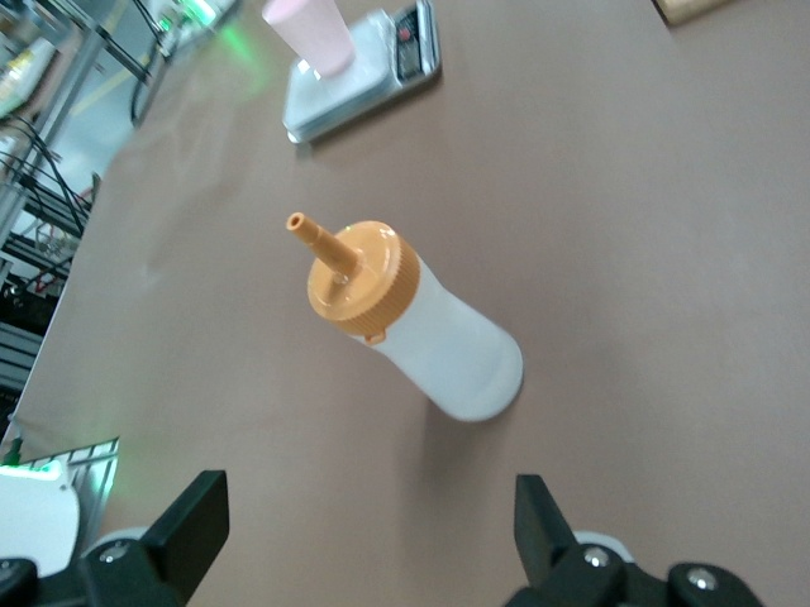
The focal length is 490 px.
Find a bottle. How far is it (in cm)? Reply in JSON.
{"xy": [372, 287], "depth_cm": 21.3}
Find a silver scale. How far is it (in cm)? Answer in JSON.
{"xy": [398, 57], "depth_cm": 55.4}
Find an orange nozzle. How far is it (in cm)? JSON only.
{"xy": [342, 258], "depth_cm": 21.7}
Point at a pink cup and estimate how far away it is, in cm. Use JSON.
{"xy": [310, 25], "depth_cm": 51.9}
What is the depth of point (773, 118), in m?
0.33
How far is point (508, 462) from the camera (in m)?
0.31
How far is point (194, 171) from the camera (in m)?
0.73
